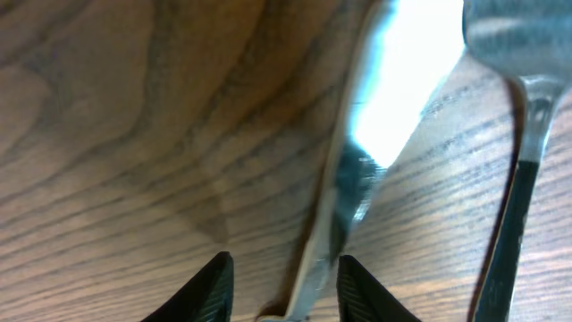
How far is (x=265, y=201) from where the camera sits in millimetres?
89

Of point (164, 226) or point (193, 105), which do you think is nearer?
point (193, 105)

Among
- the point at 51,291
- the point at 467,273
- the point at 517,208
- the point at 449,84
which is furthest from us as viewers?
the point at 51,291

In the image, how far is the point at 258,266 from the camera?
11.1cm

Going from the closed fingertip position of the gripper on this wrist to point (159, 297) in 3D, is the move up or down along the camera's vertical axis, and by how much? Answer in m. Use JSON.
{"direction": "down", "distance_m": 0.028}

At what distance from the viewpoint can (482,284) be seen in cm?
11.1

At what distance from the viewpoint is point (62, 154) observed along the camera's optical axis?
0.081 meters

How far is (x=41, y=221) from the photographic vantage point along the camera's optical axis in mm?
100

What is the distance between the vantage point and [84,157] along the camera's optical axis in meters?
0.081

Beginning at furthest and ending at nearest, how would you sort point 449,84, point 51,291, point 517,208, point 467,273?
1. point 51,291
2. point 467,273
3. point 517,208
4. point 449,84

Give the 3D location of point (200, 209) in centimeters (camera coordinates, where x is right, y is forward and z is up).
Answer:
(-2.8, 9.2, -1.5)

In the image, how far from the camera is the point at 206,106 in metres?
0.069

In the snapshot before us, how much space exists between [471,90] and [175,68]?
6.5 cm

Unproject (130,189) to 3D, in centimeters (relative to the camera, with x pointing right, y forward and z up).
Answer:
(-4.8, 8.8, -0.8)

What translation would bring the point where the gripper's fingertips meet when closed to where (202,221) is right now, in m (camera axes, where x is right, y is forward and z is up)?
(-0.027, 0.001, 0.014)

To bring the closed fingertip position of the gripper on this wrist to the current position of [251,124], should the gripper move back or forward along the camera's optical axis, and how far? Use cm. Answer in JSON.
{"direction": "back", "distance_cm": 2.3}

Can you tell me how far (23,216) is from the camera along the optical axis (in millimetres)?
99

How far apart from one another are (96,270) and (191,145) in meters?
0.084

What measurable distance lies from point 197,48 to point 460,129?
0.063 metres

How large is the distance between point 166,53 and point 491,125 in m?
0.076

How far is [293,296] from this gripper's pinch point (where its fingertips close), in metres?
0.037

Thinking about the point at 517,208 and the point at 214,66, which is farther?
the point at 517,208

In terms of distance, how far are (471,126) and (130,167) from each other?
0.297 ft

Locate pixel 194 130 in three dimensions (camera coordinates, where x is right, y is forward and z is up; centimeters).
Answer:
(-2.4, 7.4, 0.8)

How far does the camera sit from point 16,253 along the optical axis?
0.114m

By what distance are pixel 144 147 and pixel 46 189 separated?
4.1cm

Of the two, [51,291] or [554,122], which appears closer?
[554,122]
